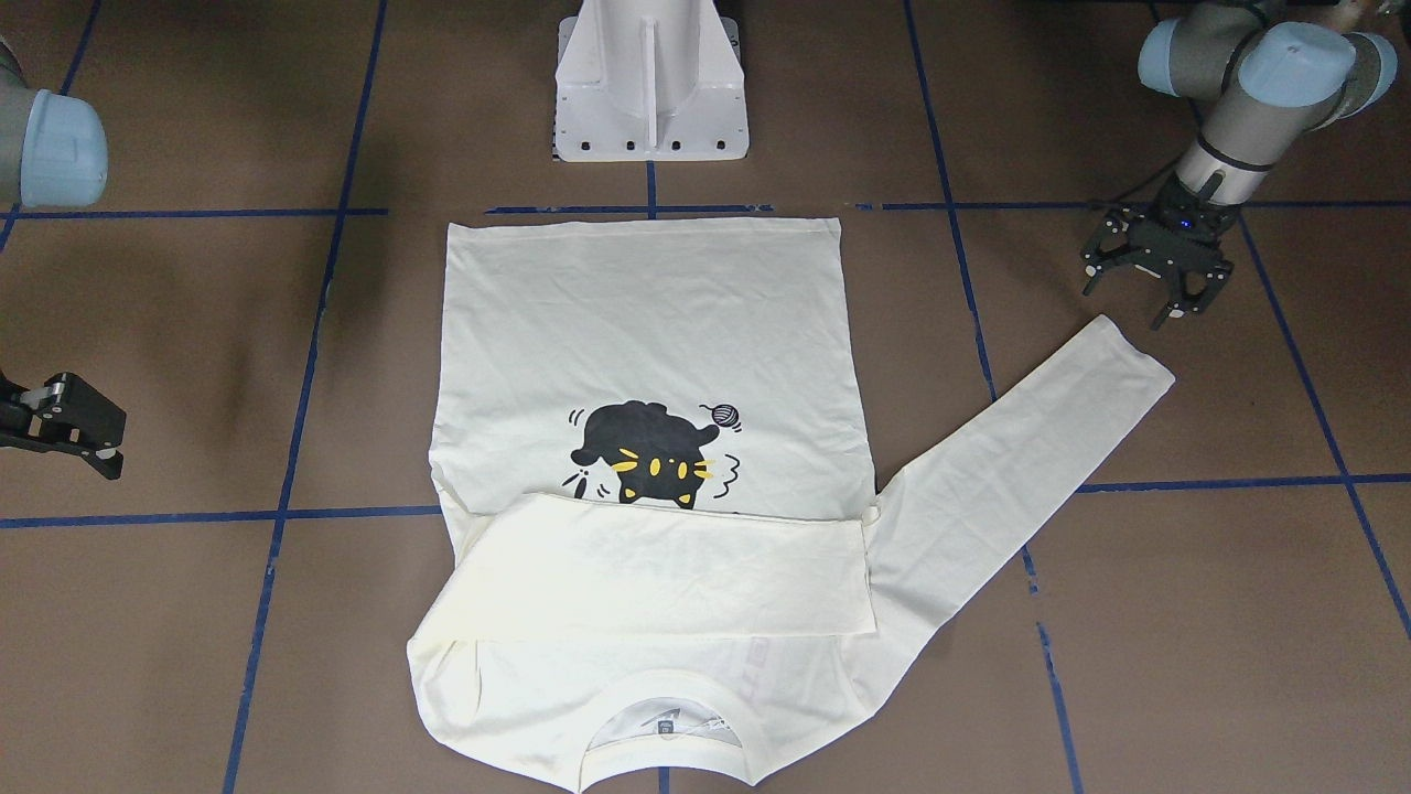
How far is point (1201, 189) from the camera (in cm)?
74.7
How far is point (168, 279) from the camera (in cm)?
92.3
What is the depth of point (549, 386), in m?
0.883
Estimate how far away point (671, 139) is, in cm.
102.3
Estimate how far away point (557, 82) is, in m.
1.066
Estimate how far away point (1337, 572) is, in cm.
83.7
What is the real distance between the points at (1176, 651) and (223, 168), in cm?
127.1
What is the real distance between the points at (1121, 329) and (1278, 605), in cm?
35.1
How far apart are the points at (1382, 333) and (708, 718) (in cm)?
97.1
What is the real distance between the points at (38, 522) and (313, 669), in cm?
34.1
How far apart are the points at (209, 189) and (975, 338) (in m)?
0.990
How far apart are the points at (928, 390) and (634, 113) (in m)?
0.544
